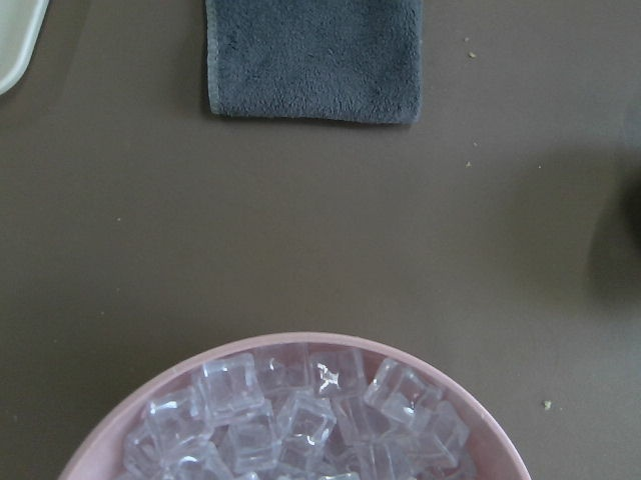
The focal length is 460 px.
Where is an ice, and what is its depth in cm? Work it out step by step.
Position in the image: (337, 369)
Endpoints: (314, 377), (362, 369)
Apparent span = sqrt((362 - 314)**2 + (377 - 369)**2) = 49 px
Real span ~ 2.2 cm
Distance from the camera = focal length * real span / apparent span = 460 * 2.2 / 49 = 20.7 cm
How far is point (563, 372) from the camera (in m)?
0.29
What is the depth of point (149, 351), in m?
0.26
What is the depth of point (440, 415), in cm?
19.9
